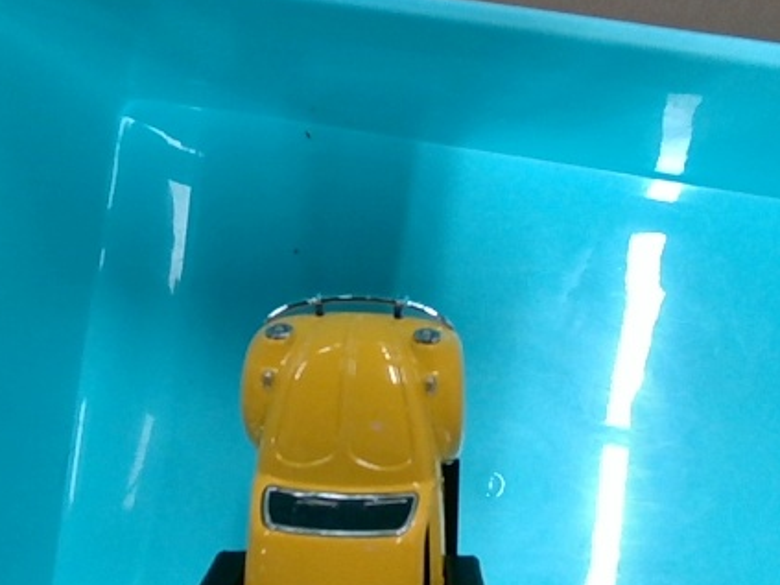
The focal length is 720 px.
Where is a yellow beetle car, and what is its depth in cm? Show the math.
Pixel: (351, 379)
Endpoints: (249, 527), (445, 527)
Apparent span = 445 − 249 = 196 px
True span ≈ 3.7 cm
Depth = focal length × true span / apparent span = 720 × 3.7 / 196 = 13.6 cm
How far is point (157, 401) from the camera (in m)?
0.249
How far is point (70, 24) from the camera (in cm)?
17.4
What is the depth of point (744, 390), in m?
0.230
